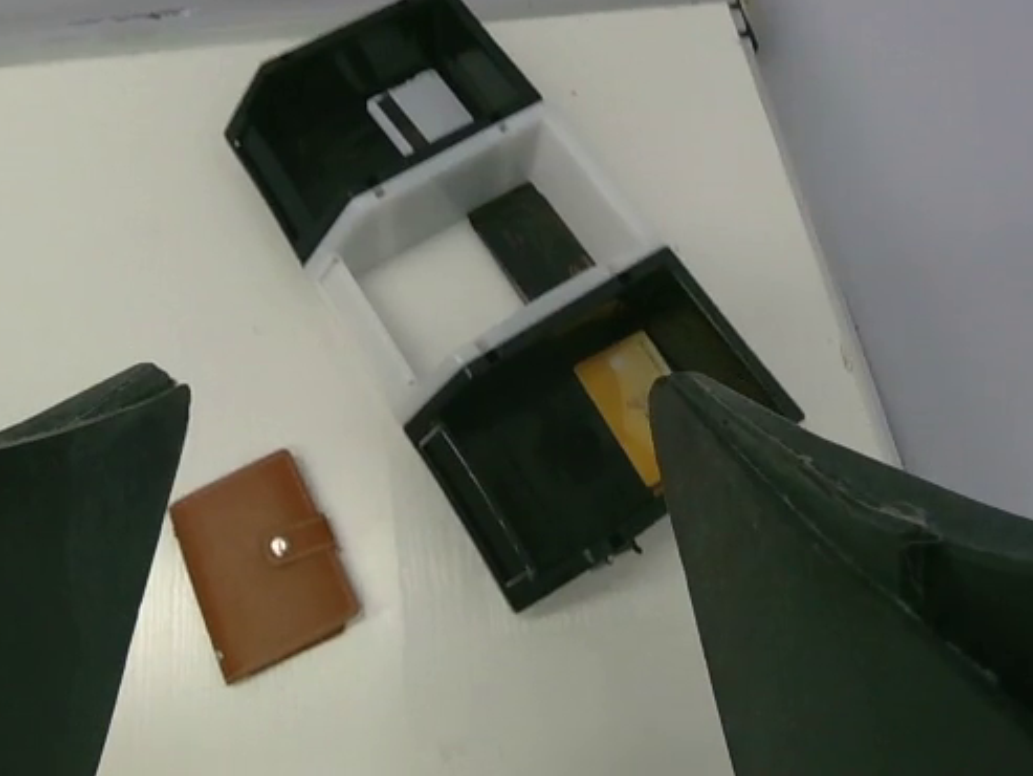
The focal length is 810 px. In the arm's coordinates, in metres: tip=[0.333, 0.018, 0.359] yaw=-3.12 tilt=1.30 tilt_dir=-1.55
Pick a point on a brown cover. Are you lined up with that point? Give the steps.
Brown cover: pixel (275, 594)
Where the gripper would land if lowered vertically: (441, 573)
Error right in the picture ≈ -0.092 m
Error up in the picture ≈ -0.014 m
Picture right, in the arm's axes = (cos(yaw), sin(yaw)) = (cos(-3.12), sin(-3.12)) = (-1.000, -0.022)
Picture up, in the arm's axes = (-sin(yaw), cos(yaw)) = (0.022, -1.000)
Move = error right * picture right + error up * picture up = -0.092 * (-1.000, -0.022) + (-0.014) * (0.022, -1.000) = (0.092, 0.016) m
Target = tip + move = (0.333, 0.018) + (0.092, 0.016) = (0.425, 0.034) m
Length of the move = sqrt(0.092^2 + 0.016^2) = 0.093 m
Lined up (within 0.02 m)? 0.093 >= 0.02, so no
